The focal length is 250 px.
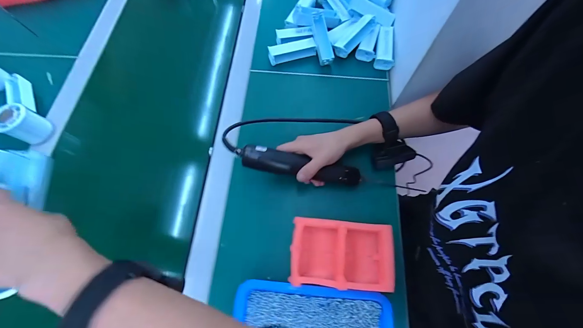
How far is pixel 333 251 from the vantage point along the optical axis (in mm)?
383

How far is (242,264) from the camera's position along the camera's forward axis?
458mm

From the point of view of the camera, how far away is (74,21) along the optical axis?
721 mm

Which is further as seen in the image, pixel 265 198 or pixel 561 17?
pixel 265 198

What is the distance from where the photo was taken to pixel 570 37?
0.639 feet

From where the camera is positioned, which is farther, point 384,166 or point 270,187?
point 270,187

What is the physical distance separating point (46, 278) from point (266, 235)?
315mm

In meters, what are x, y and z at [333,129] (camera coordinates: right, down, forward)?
(0.077, -0.064, 0.459)

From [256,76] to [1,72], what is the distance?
540 mm

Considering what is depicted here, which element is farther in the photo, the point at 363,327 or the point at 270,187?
the point at 270,187

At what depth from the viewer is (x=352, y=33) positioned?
20.58 inches

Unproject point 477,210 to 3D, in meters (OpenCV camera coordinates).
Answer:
(0.216, 0.054, 0.286)

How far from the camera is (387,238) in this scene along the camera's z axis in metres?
0.365

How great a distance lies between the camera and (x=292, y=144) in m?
0.411

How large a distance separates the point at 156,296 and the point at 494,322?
0.327 meters

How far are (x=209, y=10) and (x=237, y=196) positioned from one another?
61.3cm

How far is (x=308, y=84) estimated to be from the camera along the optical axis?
0.558m

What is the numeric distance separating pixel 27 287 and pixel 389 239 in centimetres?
39.5

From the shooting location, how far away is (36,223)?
232 millimetres

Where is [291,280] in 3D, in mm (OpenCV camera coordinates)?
(0, 166, 350)

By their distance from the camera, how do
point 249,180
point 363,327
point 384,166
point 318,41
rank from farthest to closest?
point 318,41
point 249,180
point 384,166
point 363,327

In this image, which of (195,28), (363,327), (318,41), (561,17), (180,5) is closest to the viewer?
(561,17)

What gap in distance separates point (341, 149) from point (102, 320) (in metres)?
0.340
